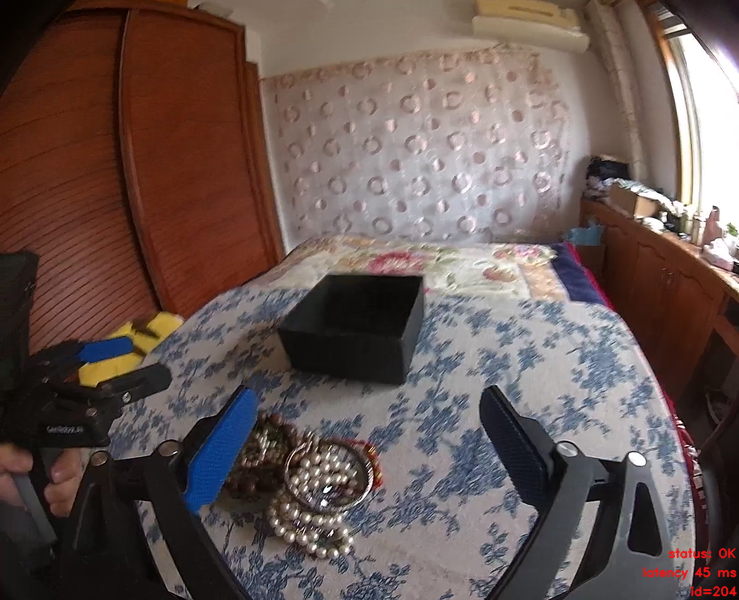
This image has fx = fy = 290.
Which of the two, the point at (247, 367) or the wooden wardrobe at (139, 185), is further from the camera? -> the wooden wardrobe at (139, 185)
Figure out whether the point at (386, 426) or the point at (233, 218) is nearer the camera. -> the point at (386, 426)
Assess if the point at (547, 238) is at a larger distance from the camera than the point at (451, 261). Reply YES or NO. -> YES
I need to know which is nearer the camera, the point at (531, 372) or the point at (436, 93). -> the point at (531, 372)
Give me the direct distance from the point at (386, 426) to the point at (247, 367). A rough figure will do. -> 7 in
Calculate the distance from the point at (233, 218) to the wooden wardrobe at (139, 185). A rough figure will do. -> 21 in
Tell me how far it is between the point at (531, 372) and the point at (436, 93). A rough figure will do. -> 82 in
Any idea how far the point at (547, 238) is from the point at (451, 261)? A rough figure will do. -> 47 in
